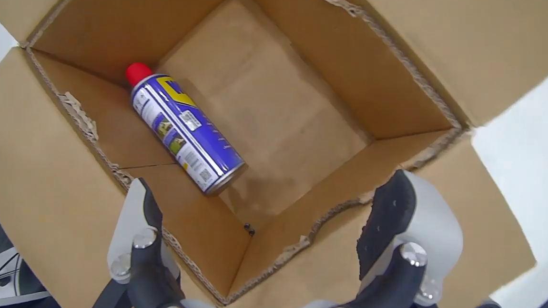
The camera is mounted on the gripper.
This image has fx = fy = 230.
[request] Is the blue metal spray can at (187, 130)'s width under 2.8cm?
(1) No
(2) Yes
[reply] (1)
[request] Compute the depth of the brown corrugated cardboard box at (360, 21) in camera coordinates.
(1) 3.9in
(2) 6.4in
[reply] (2)
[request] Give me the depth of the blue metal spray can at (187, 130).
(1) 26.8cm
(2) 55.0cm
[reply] (1)
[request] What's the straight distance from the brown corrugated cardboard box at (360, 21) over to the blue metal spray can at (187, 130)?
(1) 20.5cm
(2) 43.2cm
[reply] (1)
